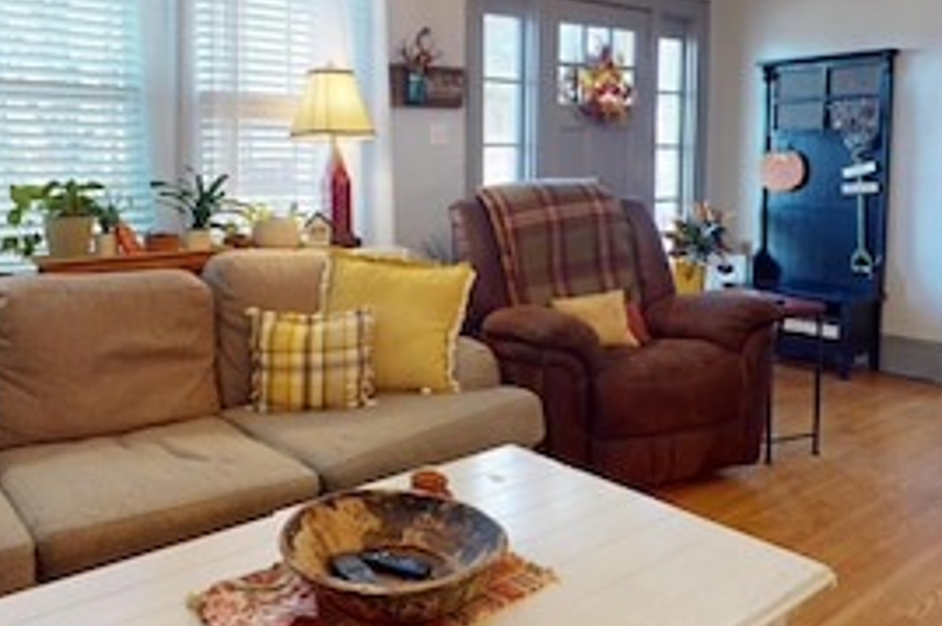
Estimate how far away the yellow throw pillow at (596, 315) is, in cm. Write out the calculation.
Edges: (552, 308), (633, 308)
Real span ≈ 30.7 cm
Apparent span = 633 − 552 = 81 px
Focal length ≈ 800 px
Distance = focal length × real span / apparent span = 800 × 30.7 / 81 = 303.2 cm
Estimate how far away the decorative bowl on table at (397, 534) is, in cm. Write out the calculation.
Edges: (282, 525), (498, 566)
Real span ≈ 36.6 cm
Apparent span = √((498 − 282)² + (566 − 525)²) = 220 px
Distance = focal length × real span / apparent span = 800 × 36.6 / 220 = 133.1 cm
